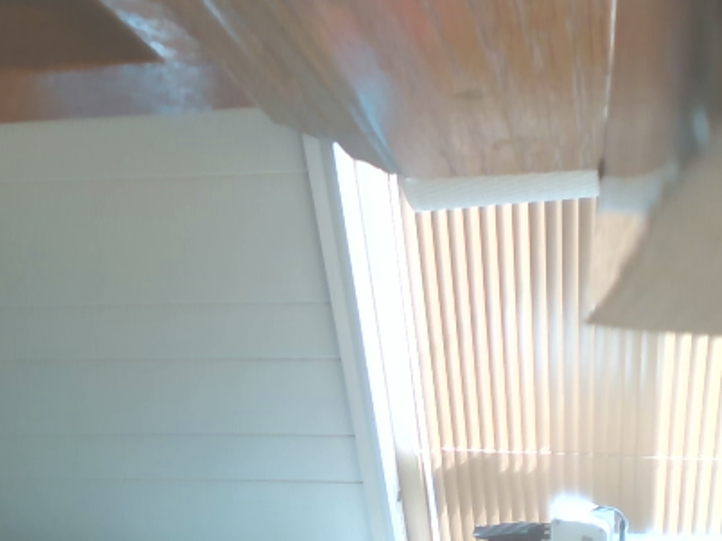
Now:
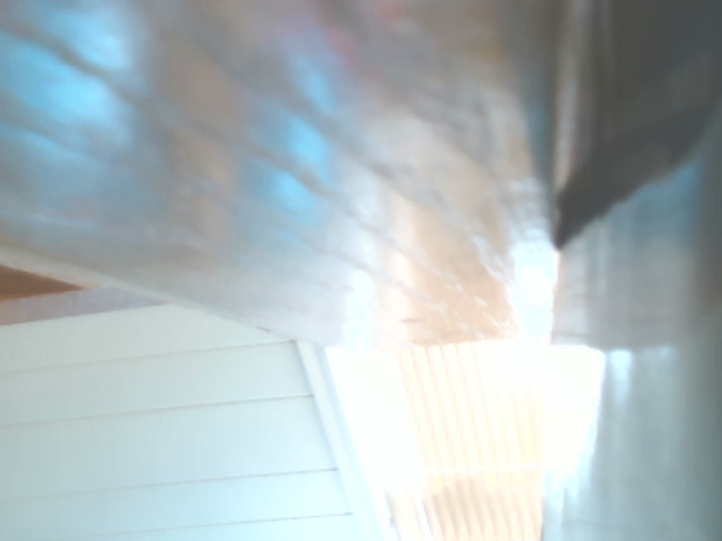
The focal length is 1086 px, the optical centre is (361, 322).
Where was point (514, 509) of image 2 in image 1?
[522, 493]
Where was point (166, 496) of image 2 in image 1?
[178, 446]
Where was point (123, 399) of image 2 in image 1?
[147, 344]
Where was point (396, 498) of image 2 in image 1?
[404, 472]
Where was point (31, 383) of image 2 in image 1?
[59, 319]
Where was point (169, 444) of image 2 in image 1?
[187, 394]
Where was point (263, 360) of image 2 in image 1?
[288, 318]
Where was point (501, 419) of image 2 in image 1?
[518, 403]
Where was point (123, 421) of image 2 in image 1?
[144, 366]
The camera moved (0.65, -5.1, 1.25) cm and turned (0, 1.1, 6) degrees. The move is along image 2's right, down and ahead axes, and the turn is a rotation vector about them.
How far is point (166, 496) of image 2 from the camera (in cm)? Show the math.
Match in image 1: (178, 446)
Lens distortion: small
With the camera's turn undone = (178, 446) rotated by (0, -1.1, -6) degrees = (171, 466)
Parallax in y = 466 − 496 = -30 px
Pixels from centre = 466 − 322 = 144 px
Depth = (focal length × move down − pixels from centre × move ahead) / parallax = (1086 × (-5.1) − 144 × 1.25) / (-30) = (-5538.6 − 180) / (-30) = -5718.6 / (-30) = 190.6 cm
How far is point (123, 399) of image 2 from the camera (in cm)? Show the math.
Match in image 1: (147, 344)
Lens distortion: small
With the camera's turn undone = (147, 344) rotated by (0, -1.1, -6) degrees = (129, 368)
Parallax in y = 368 − 399 = -31 px
Pixels from centre = 368 − 322 = 46 px
Depth = (focal length × move down − pixels from centre × move ahead) / parallax = (1086 × (-5.1) − 46 × 1.25) / (-31) = (-5538.6 − 57.5) / (-31) = -5596.1 / (-31) = 180.5 cm
